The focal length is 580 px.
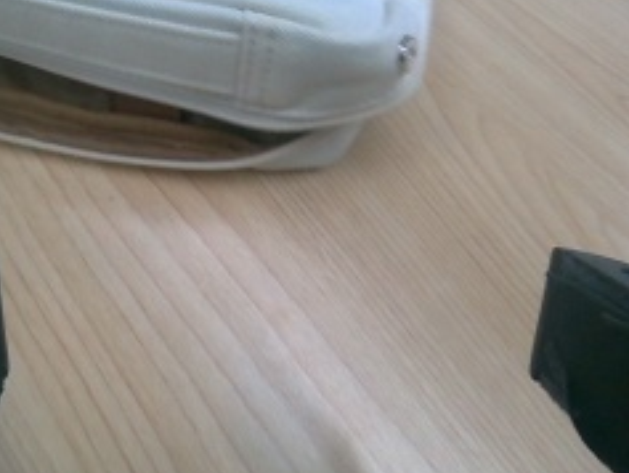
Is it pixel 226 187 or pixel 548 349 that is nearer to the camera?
pixel 548 349

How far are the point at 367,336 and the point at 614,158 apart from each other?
4.51 inches

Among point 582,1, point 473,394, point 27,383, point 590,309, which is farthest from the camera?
point 582,1

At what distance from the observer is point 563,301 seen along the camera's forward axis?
0.091 metres

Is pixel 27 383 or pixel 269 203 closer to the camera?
pixel 27 383

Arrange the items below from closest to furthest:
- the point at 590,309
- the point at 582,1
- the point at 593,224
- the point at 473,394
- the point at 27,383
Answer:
the point at 590,309 → the point at 27,383 → the point at 473,394 → the point at 593,224 → the point at 582,1

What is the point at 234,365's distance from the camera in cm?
16.4

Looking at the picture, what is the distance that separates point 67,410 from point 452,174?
5.71 inches

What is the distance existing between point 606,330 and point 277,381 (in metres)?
0.098

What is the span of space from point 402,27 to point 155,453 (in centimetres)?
13.7

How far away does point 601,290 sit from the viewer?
85mm

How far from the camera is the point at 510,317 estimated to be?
0.608 feet

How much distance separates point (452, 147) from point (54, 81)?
14.0 centimetres

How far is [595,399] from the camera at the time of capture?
0.285ft

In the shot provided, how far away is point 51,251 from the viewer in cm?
17.0

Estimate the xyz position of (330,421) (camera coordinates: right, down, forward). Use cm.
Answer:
(0.4, 5.1, 16.2)

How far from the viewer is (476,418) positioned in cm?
16.9

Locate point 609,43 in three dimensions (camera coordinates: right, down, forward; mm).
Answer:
(114, -76, 249)

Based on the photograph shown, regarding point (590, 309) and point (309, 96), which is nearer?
point (590, 309)

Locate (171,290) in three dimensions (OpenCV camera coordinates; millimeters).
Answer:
(-44, 17, 171)

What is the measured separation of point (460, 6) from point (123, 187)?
158 millimetres

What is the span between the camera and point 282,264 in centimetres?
18.1

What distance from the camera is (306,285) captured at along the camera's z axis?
0.179 meters
